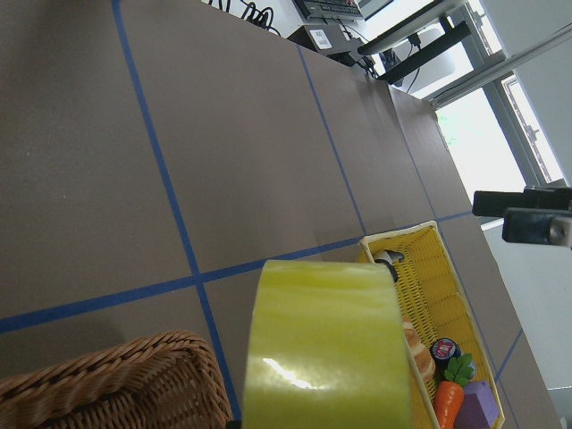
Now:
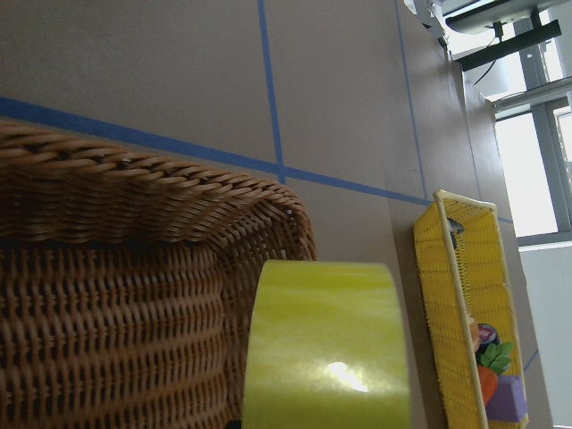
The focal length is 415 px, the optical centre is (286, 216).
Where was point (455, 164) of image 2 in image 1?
[395, 184]
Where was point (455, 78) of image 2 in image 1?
[381, 96]
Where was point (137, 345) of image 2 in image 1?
out of view
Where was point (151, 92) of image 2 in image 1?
[48, 269]
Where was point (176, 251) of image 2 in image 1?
[94, 410]
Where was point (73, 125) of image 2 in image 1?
out of view
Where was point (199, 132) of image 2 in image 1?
[104, 283]
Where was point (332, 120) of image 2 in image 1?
[247, 204]
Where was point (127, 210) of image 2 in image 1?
[30, 410]
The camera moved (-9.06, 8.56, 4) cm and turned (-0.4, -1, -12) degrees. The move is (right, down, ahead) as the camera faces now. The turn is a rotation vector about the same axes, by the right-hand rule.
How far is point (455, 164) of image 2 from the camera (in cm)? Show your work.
Same point in image 1: (395, 184)
Lens distortion: small
Corrected for the turn = (395, 184) rotated by (0.4, 1, 12) degrees = (407, 205)
Shift in x = 407 - 455 = -48 px
Pixels from centre = 407 - 286 = 121 px
Depth = (focal length * move right - pixels from centre * move ahead) / shift = (415 * (-9.06) - 121 * 4) / (-48) = (-3759.9 - 484) / (-48) = -4243.9 / (-48) = 88.4 cm
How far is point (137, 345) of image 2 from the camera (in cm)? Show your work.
Same point in image 1: out of view, so can't triangulate
Depth ~ 24.1 cm
